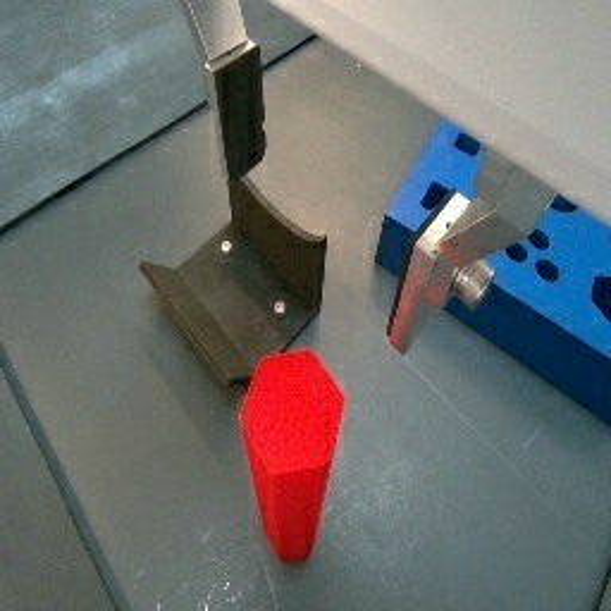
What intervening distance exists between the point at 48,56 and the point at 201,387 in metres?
0.33

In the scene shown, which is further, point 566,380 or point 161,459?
point 566,380

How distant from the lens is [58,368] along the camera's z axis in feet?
1.03

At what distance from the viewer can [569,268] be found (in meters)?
0.31

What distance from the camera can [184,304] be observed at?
1.024 ft

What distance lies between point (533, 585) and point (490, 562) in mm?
28

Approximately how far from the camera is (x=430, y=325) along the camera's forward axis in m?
0.34

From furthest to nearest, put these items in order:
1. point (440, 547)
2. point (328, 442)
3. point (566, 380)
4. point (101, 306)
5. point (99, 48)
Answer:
1. point (99, 48)
2. point (101, 306)
3. point (566, 380)
4. point (440, 547)
5. point (328, 442)

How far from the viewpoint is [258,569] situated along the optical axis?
0.25 meters

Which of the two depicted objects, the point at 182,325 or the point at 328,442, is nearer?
the point at 328,442

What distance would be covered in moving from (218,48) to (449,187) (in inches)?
10.65

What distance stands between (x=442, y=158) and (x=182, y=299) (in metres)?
0.27

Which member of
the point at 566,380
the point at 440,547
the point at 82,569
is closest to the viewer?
the point at 82,569

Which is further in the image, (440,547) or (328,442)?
(440,547)

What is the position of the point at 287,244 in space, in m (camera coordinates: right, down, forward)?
(-0.009, -0.039, 0.320)

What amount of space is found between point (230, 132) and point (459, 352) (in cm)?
25.7

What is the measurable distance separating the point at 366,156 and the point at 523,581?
34.2 centimetres

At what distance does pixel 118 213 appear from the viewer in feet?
1.29

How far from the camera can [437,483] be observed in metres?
0.28

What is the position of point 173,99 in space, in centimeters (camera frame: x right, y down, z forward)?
(-15.5, -19.1, 45.7)

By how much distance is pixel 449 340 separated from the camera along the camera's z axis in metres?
0.33

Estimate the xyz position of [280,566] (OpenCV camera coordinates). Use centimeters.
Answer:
(-1.2, 13.4, 25.2)

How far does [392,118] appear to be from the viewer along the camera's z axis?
476mm
